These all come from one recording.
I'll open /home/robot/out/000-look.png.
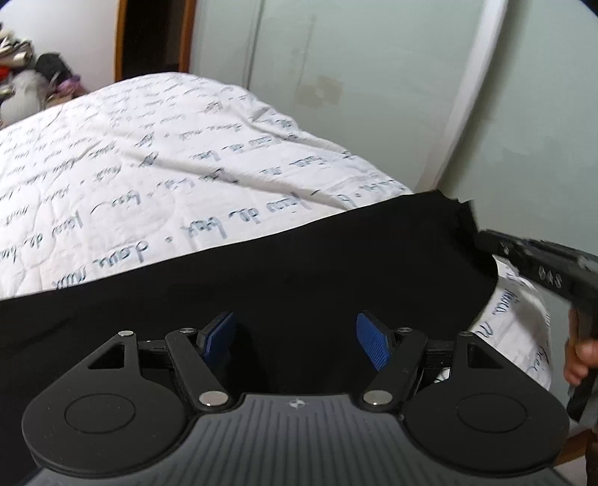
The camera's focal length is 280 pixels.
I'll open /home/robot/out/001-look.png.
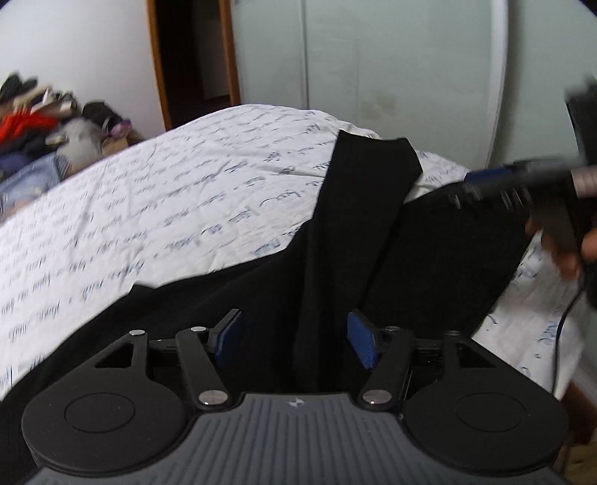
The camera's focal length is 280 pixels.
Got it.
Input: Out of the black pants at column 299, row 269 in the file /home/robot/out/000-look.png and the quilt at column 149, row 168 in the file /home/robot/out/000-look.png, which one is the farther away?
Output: the quilt
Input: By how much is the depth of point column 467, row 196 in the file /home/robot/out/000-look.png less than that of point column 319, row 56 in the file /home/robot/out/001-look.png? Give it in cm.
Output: 37.0 centimeters
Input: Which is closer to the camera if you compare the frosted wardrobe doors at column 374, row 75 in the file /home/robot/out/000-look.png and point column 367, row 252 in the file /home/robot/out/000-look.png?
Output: point column 367, row 252 in the file /home/robot/out/000-look.png
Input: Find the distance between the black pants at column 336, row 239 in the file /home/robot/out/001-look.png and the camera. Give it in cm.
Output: around 26.9 centimeters
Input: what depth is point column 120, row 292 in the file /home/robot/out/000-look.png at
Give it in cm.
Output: around 15.3 centimeters
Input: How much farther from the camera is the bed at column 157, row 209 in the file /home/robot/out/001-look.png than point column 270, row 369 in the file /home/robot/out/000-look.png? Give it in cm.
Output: 22.9 centimeters
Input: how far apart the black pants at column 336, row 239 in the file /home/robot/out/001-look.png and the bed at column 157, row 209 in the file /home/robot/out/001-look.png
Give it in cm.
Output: around 26.5 centimeters
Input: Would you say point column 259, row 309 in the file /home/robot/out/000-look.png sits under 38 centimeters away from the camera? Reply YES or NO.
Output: YES
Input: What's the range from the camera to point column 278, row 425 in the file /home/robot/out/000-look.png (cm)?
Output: around 5.2 centimeters
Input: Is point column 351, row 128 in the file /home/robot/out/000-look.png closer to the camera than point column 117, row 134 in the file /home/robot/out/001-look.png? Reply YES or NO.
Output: YES
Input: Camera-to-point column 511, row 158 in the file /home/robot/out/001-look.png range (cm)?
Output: around 49.5 centimeters
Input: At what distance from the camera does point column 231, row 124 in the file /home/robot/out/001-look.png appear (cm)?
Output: around 62.7 centimeters
